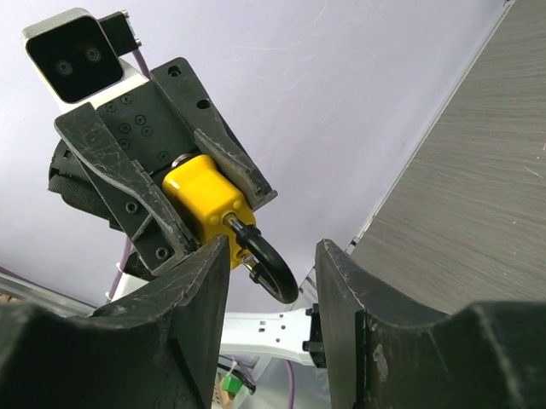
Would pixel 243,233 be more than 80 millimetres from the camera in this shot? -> yep
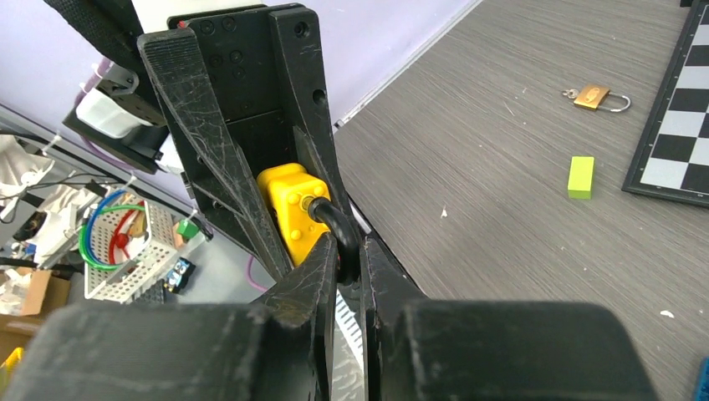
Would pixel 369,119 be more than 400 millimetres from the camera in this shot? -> yep
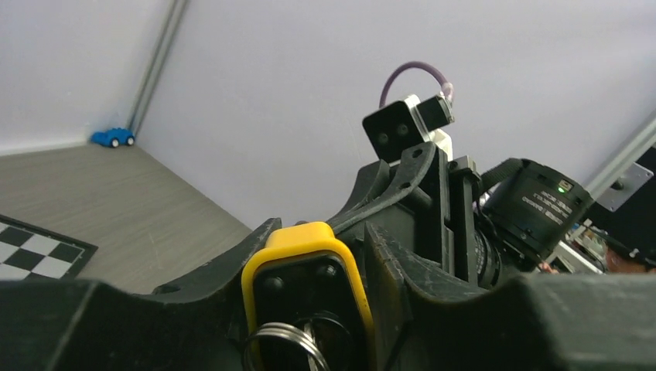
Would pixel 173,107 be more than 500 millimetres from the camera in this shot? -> yep
